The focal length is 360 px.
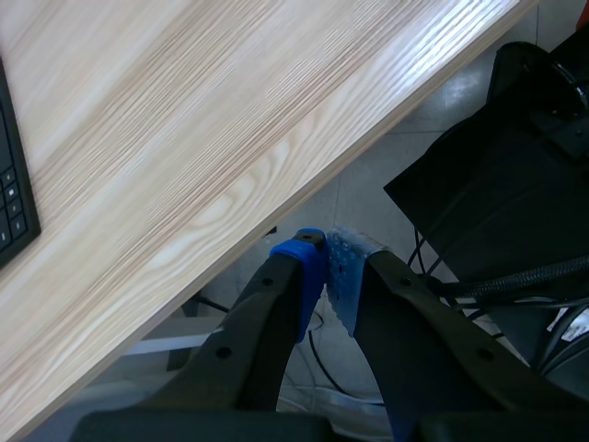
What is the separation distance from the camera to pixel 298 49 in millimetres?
243

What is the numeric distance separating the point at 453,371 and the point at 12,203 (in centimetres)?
40.7

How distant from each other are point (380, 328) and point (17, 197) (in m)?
0.38

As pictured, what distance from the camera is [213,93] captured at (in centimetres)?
26.9

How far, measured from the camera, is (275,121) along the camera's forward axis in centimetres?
24.0

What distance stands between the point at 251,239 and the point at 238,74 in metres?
0.12

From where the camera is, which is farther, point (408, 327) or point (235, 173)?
point (235, 173)

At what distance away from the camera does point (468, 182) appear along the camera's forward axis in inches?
15.46

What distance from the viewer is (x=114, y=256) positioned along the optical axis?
0.931ft

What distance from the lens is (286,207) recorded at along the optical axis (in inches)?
9.01

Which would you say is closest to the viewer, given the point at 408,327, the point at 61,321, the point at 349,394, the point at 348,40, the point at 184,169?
the point at 408,327

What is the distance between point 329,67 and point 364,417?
87.3 centimetres

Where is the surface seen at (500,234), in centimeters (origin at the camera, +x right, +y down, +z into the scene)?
(20.8, 0.6, 37.0)

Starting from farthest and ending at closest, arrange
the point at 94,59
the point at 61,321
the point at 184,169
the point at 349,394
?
the point at 349,394 → the point at 94,59 → the point at 61,321 → the point at 184,169

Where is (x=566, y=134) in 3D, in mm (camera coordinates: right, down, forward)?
(270, -94, 359)

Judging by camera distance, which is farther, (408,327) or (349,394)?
(349,394)

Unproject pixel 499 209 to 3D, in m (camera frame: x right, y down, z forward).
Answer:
(0.210, -0.020, 0.374)

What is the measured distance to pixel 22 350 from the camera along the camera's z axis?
31.3cm

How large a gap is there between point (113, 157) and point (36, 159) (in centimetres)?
11.6

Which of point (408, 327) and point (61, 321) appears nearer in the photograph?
point (408, 327)

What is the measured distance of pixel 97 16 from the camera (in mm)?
357

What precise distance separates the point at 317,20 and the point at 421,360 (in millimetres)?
235

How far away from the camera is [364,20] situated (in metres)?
0.22
